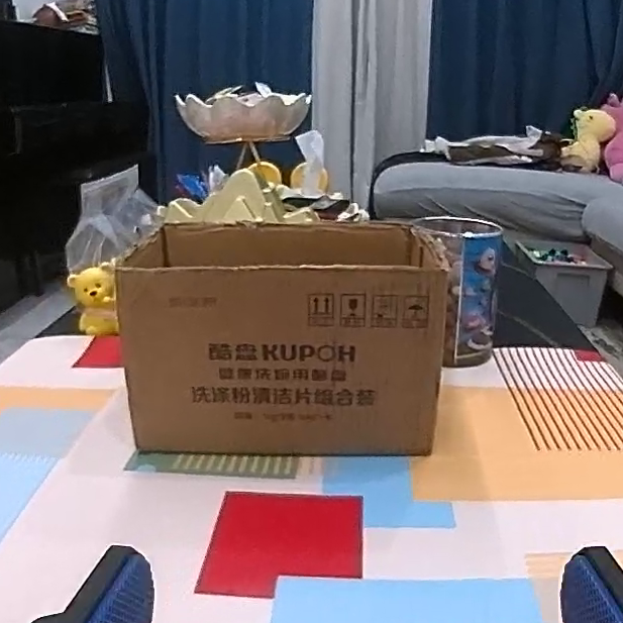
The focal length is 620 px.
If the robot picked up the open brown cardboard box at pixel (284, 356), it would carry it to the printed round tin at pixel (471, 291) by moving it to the right in the frame.
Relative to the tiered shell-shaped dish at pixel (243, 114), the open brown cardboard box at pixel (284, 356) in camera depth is closer.
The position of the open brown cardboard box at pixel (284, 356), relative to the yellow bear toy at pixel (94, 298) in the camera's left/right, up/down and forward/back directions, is 258 millimetres right, 80 millimetres down and 248 millimetres back.
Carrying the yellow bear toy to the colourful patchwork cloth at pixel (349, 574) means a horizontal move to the right in the frame.
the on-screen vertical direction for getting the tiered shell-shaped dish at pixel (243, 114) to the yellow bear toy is down
